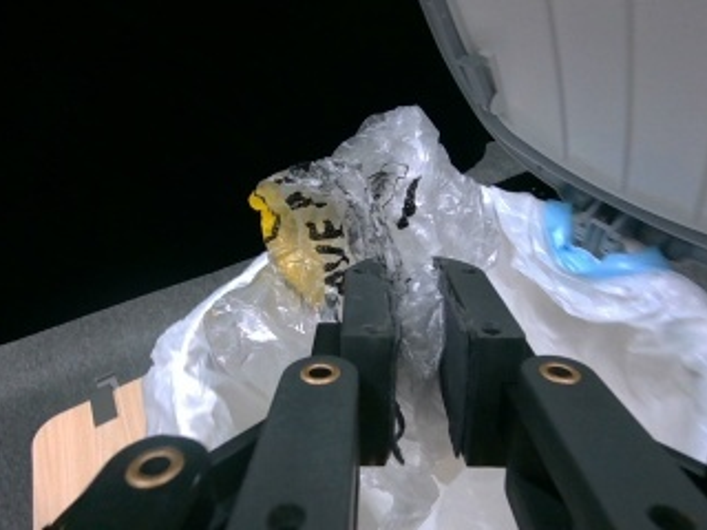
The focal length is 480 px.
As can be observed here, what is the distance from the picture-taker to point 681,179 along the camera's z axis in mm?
178

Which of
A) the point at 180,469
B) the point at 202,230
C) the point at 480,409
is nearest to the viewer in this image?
the point at 180,469

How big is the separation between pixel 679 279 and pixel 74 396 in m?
1.48

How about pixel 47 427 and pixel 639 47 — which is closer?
pixel 639 47

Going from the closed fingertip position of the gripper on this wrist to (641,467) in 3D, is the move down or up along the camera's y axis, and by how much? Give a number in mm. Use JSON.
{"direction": "down", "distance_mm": 17}

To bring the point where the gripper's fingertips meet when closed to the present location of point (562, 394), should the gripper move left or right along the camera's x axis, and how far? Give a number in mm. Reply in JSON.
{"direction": "right", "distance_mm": 18}

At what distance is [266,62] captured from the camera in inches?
28.88

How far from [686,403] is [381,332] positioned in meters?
0.17

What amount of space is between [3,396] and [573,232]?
5.211 ft

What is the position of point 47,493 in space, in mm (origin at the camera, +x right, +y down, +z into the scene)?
(-259, 194, 412)

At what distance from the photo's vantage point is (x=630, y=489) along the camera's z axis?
0.05 metres

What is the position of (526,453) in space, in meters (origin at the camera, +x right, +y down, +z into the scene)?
(0.027, 0.029, 0.073)

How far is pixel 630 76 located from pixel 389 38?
0.67 metres

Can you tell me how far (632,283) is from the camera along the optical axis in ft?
0.68

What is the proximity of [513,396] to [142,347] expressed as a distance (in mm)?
1510

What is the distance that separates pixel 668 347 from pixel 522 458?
0.16m

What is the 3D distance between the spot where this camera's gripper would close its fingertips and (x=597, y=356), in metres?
0.17

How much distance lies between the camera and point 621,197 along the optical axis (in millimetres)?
214

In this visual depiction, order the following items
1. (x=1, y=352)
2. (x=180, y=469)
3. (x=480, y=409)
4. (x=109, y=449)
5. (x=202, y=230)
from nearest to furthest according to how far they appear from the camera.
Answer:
(x=180, y=469) → (x=480, y=409) → (x=109, y=449) → (x=202, y=230) → (x=1, y=352)

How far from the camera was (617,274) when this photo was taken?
0.21m

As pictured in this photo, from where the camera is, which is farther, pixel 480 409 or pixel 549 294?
pixel 549 294

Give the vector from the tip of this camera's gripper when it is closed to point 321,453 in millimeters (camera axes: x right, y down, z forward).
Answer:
(-16, 16, -55)

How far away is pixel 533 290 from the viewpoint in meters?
0.24

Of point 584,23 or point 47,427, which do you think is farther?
point 47,427

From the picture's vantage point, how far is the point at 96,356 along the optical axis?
1415 millimetres

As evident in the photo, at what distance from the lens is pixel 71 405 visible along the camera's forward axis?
129.7cm

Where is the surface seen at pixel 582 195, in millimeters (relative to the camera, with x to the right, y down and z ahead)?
(114, -35, 235)
